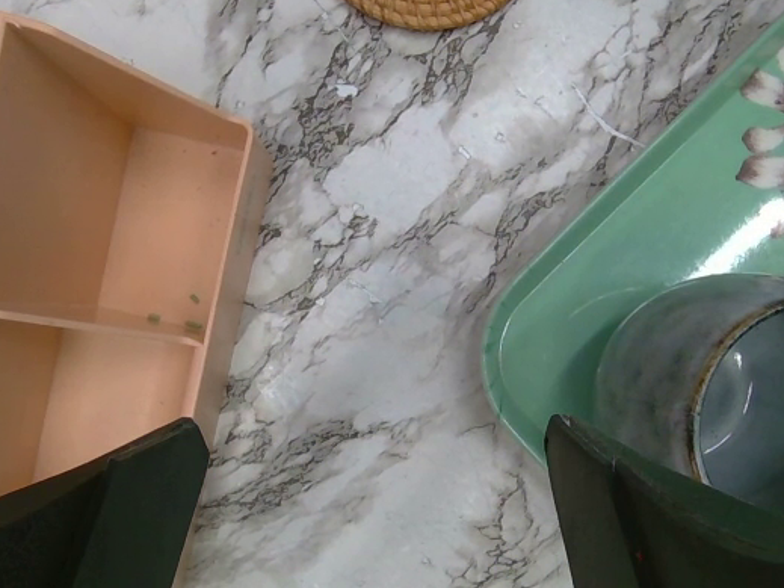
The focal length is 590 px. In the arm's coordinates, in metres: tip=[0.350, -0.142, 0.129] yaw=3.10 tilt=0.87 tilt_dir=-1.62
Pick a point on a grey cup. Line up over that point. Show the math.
Grey cup: pixel (740, 378)
Spot straight below the gripper: (380, 398)
Offset right in the image ≈ 0.154 m
Offset up in the image ≈ 0.008 m
Image right, in the arm's axes = (cos(yaw), sin(yaw)) = (cos(3.10), sin(3.10)) = (-0.999, 0.042)
Image up, in the arm's axes = (-sin(yaw), cos(yaw)) = (-0.042, -0.999)
Move = offset right × image right + offset up × image up = 0.154 × (-0.999, 0.042) + 0.008 × (-0.042, -0.999) = (-0.154, -0.002) m
New position = tip + move = (0.350, -0.142) + (-0.154, -0.002) = (0.196, -0.144) m
Distance to move = √((-0.154)² + (-0.002)²) = 0.154 m
Lined up to begin with (within 0.02 m)? 0.154 ≥ 0.02, so no
